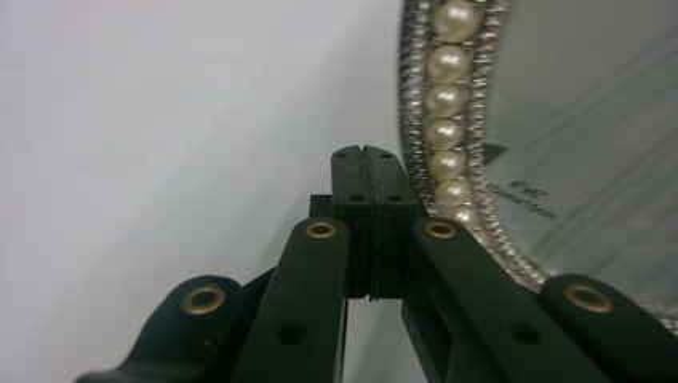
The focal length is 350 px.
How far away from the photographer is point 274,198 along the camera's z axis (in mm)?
126

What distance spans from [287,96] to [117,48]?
0.290 feet

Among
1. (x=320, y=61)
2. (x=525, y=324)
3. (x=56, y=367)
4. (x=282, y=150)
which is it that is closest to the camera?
(x=525, y=324)

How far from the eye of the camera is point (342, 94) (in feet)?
0.500

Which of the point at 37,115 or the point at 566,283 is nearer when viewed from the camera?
the point at 566,283

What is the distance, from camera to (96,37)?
0.551 feet

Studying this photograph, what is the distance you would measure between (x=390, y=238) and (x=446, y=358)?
0.029 meters

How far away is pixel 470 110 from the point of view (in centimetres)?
9.7

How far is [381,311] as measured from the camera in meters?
0.101

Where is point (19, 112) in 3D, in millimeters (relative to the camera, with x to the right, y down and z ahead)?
(-132, -33, 143)

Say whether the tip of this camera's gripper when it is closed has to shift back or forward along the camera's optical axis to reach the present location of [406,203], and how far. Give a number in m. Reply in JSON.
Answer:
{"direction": "back", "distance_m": 0.024}

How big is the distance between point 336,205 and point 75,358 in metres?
0.087

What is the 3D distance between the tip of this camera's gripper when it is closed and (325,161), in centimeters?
3.0

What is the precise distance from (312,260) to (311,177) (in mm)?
65

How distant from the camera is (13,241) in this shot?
11.5 cm

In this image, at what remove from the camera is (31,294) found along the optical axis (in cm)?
10.6

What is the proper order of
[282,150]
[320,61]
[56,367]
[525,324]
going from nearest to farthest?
[525,324] < [56,367] < [282,150] < [320,61]

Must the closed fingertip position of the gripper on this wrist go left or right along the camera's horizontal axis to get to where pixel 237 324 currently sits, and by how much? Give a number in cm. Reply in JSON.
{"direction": "left", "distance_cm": 2.2}

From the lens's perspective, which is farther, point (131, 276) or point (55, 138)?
point (55, 138)

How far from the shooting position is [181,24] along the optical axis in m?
0.174

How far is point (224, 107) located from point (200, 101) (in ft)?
0.037

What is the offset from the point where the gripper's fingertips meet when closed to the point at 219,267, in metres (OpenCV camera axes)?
(-0.043, 0.029, 0.005)

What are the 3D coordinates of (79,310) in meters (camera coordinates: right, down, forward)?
(-0.079, 0.036, 0.104)

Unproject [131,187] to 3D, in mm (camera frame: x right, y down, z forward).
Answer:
(-76, -2, 126)

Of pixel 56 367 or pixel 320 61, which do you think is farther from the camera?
pixel 320 61

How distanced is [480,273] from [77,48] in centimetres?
19.9

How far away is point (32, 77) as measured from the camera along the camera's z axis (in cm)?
15.3
